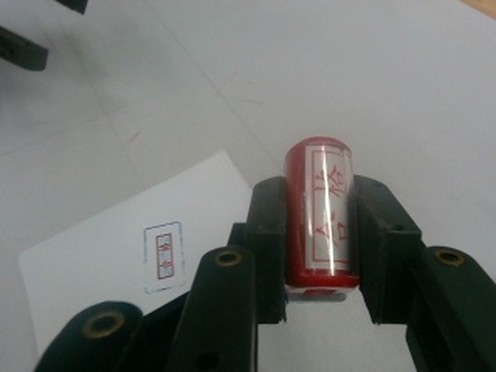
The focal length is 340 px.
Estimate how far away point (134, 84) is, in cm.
30.5
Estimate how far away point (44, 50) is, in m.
0.237
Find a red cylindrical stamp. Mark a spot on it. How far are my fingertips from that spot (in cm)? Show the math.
Where the fingertips would meet: at (314, 205), depth ≈ 11.2 cm
Red cylindrical stamp: at (321, 250), depth ≈ 8.7 cm
Ahead = object depth − fingertip depth = 8.7 − 11.2 = -2.5 cm
Right of the fingertips ≈ 0.0 cm
Down from the fingertips ≈ 1.0 cm
Distance = √(ahead² + right² + down²) = √((-2.5)² + 0.0² + 1.0²) = 2.7 cm
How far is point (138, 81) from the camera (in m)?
0.306
